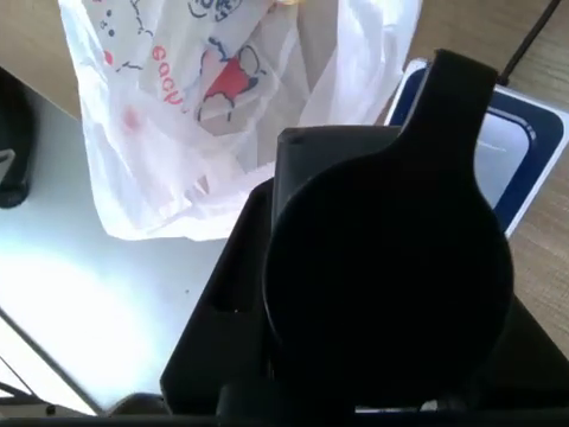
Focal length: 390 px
Next: the spot at pixel x=151, y=293 or the spot at pixel x=108, y=150, which is closer to the camera?
Answer: The spot at pixel x=108, y=150, by the look of it.
Next: the spot at pixel x=10, y=167 or the spot at pixel x=561, y=191, which is closer to the camera?
Answer: The spot at pixel x=561, y=191, by the look of it.
Next: the spot at pixel x=475, y=26 or the spot at pixel x=11, y=352, which is closer to the camera?
Answer: The spot at pixel x=475, y=26, by the look of it.
Depth to the spot at pixel x=95, y=50, please.
Answer: Approximately 260 millimetres.
